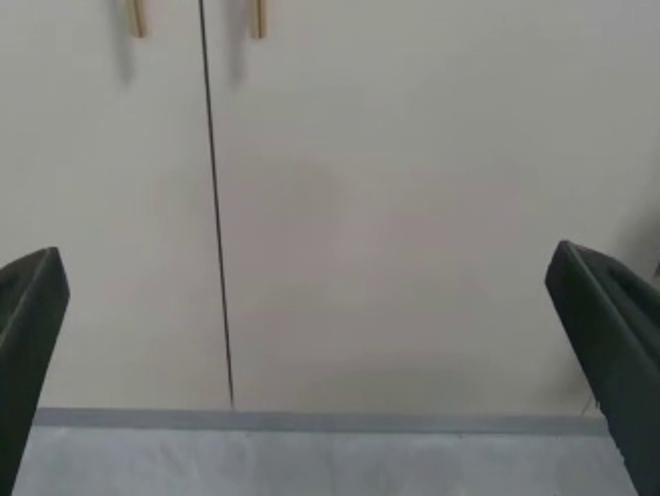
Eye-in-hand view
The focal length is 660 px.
- closer to viewer the spot at x=291, y=360 vs the spot at x=187, y=117: the spot at x=187, y=117
- larger camera distance the spot at x=436, y=258 or the spot at x=175, y=15: the spot at x=436, y=258
- distance from the spot at x=291, y=360 to the spot at x=396, y=376: 117 millimetres
- less depth (the spot at x=396, y=376 vs the spot at x=327, y=262): the spot at x=327, y=262
- the spot at x=25, y=490 distance to camera: 752 millimetres
- estimated 3D distance, the spot at x=327, y=262 to the spot at x=187, y=117: 186 millimetres
- Euclidean distance the spot at x=175, y=15 to the spot at x=436, y=258: 306 millimetres
